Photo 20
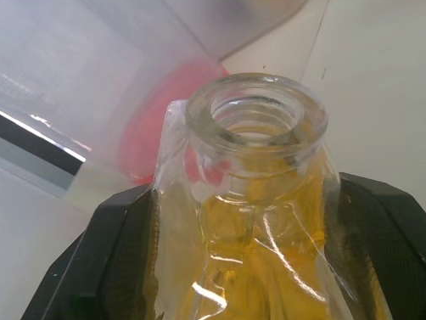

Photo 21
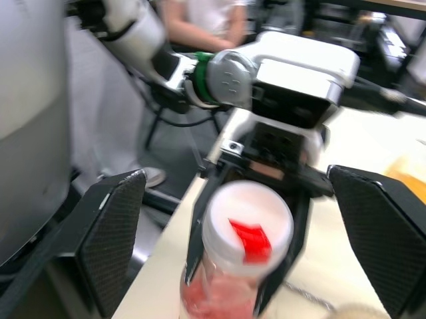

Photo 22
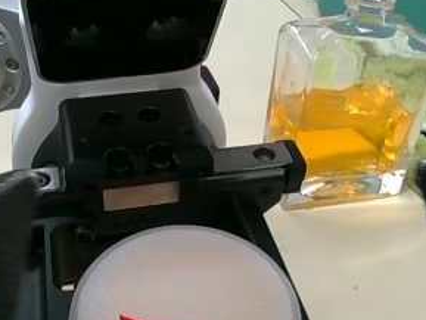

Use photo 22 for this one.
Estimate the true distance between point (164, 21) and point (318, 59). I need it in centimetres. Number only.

24.0

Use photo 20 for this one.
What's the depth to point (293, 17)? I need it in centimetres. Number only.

36.4

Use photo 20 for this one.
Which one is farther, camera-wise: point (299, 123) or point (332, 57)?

point (332, 57)

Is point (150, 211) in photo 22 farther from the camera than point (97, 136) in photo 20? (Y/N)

N

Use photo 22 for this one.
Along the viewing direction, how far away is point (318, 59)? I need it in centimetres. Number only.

35.2

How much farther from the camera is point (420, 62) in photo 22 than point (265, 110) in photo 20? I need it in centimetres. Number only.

26.2

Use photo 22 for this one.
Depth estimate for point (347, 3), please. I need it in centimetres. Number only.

36.7

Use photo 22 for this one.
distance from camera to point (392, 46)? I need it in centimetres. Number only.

35.6

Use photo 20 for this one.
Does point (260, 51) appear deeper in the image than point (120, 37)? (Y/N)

Y

